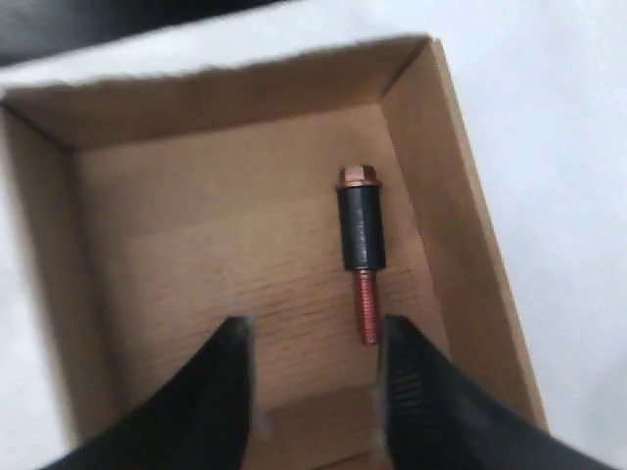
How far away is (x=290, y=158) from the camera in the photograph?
7.08 inches

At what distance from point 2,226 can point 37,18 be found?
0.069 meters

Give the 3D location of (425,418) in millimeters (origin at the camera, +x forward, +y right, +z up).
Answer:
(81, 18, -34)

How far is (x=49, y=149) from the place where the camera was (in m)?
0.155

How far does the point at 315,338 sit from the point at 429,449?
0.320ft

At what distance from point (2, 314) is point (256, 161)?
0.093 metres

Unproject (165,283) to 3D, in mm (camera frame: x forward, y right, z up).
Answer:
(162, -50, -23)

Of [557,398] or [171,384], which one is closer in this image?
[171,384]

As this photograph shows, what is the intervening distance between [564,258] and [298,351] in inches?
4.59

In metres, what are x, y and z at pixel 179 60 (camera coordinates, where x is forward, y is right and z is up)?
(0.169, -0.047, 0.054)

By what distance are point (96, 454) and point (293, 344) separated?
0.112 metres

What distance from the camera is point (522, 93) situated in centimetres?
20.4

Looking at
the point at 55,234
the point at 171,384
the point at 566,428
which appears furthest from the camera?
the point at 566,428

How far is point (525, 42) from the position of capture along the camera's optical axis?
20.6 centimetres

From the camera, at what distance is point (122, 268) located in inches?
6.26

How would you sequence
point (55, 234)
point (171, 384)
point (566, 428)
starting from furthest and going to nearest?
point (566, 428)
point (55, 234)
point (171, 384)

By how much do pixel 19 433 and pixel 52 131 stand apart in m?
0.091

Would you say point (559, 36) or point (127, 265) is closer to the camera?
point (127, 265)

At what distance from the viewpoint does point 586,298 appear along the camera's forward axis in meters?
0.201

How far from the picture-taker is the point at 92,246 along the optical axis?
15.8cm

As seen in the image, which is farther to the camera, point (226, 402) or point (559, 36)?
point (559, 36)

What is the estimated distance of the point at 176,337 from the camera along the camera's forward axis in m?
0.161

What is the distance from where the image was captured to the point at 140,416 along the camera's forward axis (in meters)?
0.073
